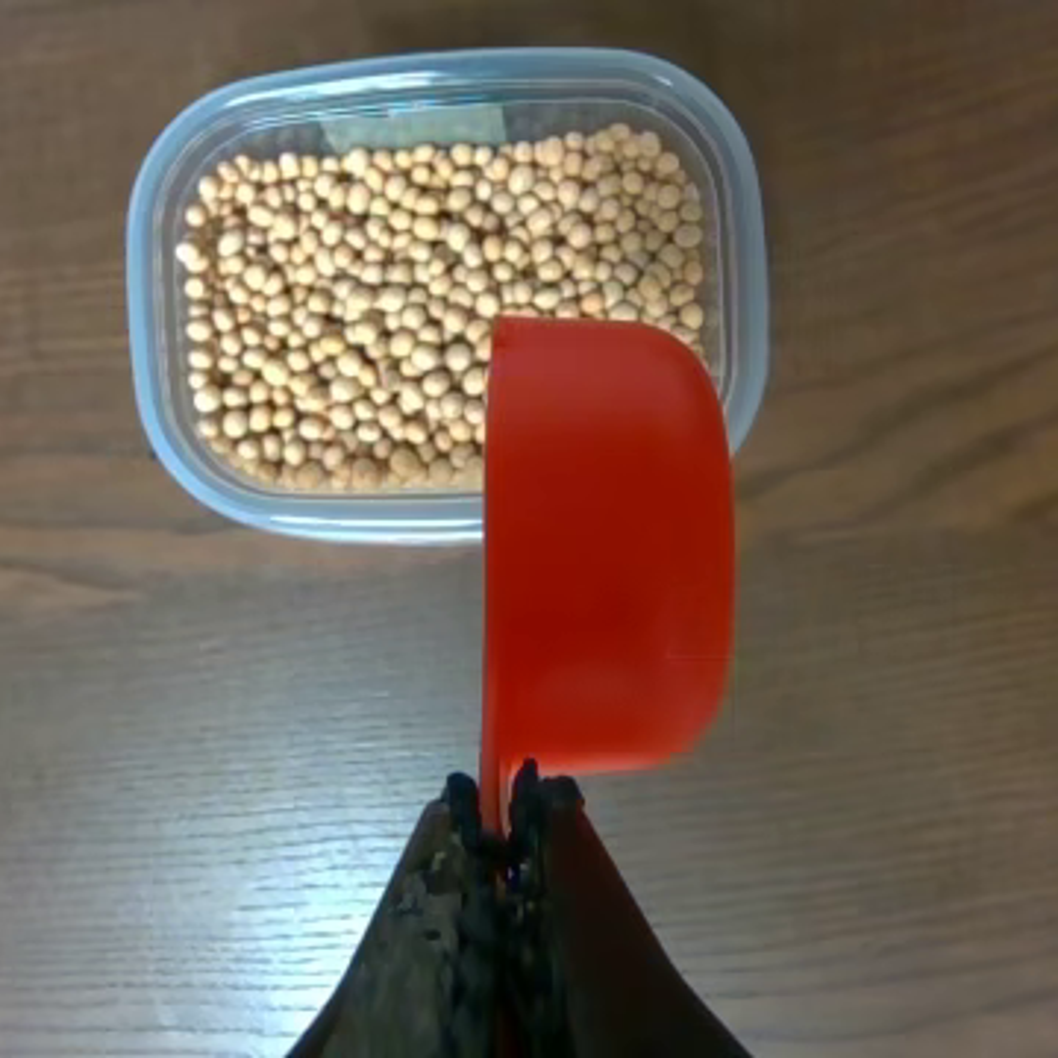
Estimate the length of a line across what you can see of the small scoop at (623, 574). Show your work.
True size ~ 2.5 cm
Edges: (486, 572), (733, 577)
Size in pixels = sqrt((733 - 486)**2 + (577 - 572)**2) = 247 px
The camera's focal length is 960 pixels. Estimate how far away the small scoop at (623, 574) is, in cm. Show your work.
Depth = focal length * true size / size in pixels = 960 * 2.5 / 247 = 9.7 cm
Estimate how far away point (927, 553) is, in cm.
30.3
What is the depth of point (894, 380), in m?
0.301
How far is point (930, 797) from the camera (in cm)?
30.7
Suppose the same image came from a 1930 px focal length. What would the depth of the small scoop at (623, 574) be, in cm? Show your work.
Depth = focal length * true size / size in pixels = 1930 * 2.5 / 247 = 19.5 cm
